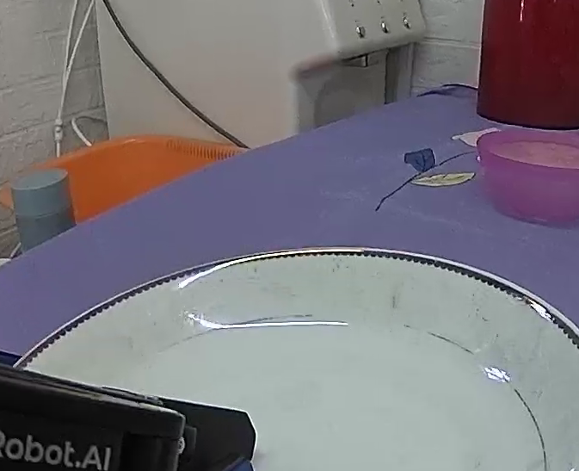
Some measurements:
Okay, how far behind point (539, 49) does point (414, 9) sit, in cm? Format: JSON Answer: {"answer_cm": 20.3}
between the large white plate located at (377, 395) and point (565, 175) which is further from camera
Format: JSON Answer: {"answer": "point (565, 175)"}
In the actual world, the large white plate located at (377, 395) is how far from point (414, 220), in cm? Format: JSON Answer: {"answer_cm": 24.3}
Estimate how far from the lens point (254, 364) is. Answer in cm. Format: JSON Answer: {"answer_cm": 18.6}
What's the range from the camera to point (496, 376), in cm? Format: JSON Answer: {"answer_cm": 16.1}
